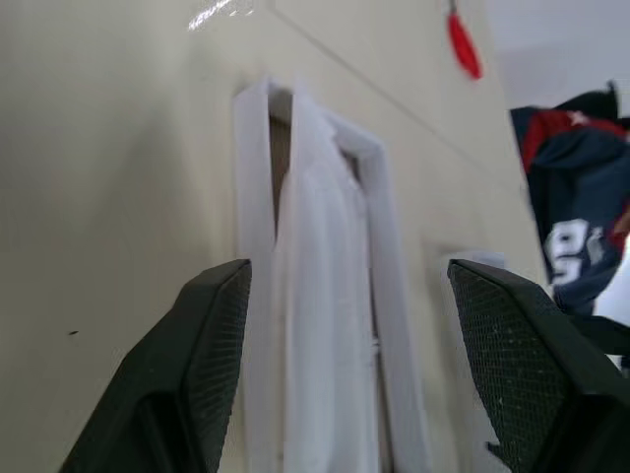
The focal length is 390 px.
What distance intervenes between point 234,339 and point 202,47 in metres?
0.13

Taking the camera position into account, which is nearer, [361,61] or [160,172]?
[160,172]

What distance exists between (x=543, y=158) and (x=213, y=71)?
89.2 centimetres

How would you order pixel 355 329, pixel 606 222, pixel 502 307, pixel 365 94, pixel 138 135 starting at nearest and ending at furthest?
pixel 502 307 < pixel 138 135 < pixel 355 329 < pixel 365 94 < pixel 606 222

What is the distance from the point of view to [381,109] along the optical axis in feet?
0.95

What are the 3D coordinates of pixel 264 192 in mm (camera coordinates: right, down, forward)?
(-20, -18, 152)

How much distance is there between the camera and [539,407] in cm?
6.3

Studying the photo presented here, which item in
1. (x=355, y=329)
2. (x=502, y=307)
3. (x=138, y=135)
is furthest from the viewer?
(x=355, y=329)

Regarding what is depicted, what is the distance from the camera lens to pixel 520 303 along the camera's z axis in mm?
71

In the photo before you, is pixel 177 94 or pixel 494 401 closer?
pixel 494 401

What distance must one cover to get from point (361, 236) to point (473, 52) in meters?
0.47

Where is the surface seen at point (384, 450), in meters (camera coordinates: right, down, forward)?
(0.036, 0.110, 0.199)

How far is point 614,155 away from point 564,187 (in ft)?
0.39

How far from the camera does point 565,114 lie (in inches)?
34.48

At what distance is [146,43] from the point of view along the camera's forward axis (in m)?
0.14

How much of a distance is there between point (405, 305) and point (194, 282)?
153mm

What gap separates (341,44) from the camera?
0.859 feet

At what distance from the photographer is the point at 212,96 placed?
0.16 meters

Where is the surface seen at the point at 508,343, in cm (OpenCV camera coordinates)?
(3.7, 2.0, 7.3)

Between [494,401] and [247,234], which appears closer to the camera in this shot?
[494,401]

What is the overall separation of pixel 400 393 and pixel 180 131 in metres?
0.17

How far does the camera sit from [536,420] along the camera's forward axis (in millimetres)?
64

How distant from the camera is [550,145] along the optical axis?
33.78 inches
